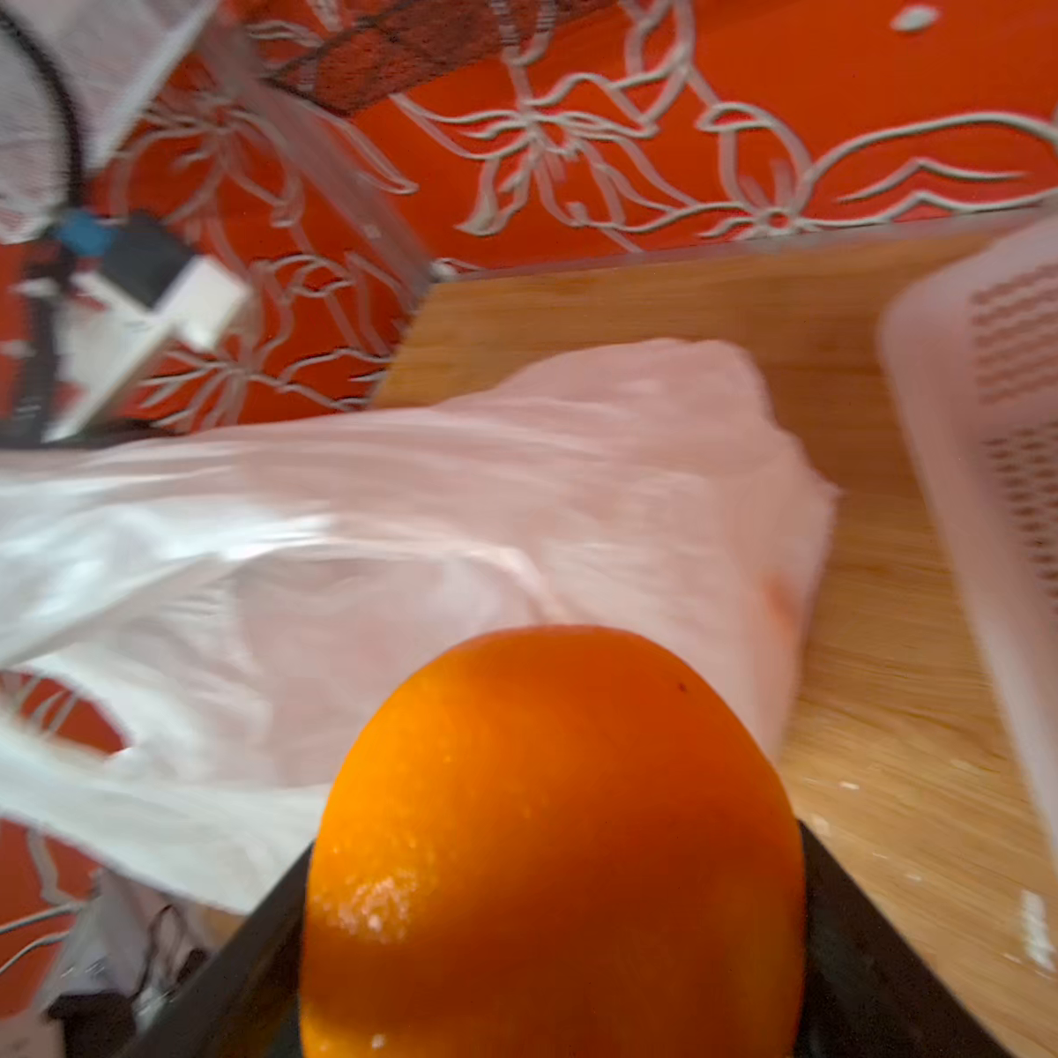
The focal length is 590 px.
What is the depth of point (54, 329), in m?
0.23
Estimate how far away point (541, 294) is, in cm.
69.8
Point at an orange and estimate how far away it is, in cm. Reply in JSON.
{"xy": [651, 857], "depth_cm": 6.3}
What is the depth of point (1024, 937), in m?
0.28
